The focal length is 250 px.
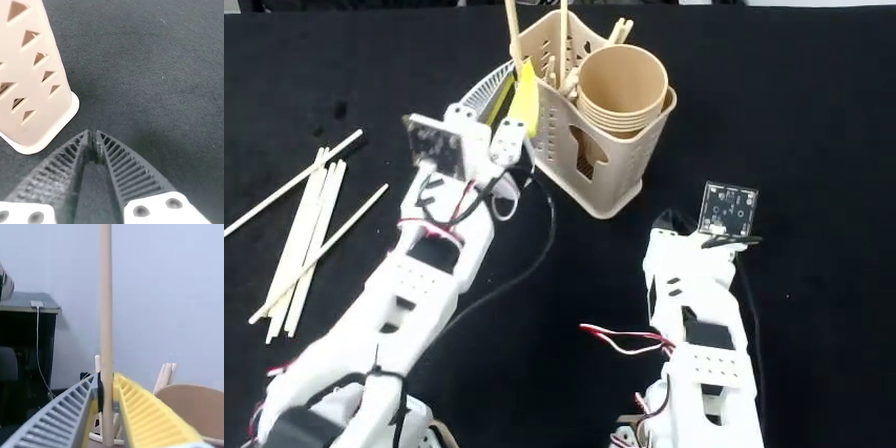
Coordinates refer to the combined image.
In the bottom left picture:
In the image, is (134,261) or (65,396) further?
(134,261)

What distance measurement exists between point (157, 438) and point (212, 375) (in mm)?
798

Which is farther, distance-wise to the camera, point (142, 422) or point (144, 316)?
point (144, 316)

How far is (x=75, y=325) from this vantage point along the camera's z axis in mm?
1615

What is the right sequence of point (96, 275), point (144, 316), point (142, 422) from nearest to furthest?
point (142, 422)
point (144, 316)
point (96, 275)

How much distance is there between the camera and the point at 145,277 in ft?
3.54

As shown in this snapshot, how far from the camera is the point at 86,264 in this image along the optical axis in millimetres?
1469

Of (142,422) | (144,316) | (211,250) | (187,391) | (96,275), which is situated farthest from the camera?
(96,275)

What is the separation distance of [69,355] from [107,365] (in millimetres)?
1584

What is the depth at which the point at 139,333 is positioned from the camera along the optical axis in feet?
3.79

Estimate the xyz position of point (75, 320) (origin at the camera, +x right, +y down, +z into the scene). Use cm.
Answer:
(-23.2, -9.9, 160.5)

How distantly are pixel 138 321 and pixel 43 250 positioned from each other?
0.80m

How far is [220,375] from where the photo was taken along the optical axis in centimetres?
78.9

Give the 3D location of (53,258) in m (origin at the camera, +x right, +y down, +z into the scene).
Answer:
(-0.359, -0.478, 1.549)

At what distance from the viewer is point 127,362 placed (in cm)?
127.0

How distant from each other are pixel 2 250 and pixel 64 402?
5.307 feet

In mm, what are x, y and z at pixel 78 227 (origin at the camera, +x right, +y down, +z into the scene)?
(-190, -616, 1426)

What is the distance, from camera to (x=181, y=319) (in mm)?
914

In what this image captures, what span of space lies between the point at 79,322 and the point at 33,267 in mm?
438

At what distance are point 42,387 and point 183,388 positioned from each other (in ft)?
5.23

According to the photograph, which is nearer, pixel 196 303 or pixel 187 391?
pixel 187 391

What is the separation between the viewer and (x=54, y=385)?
5.727 ft

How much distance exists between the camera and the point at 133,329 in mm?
1199
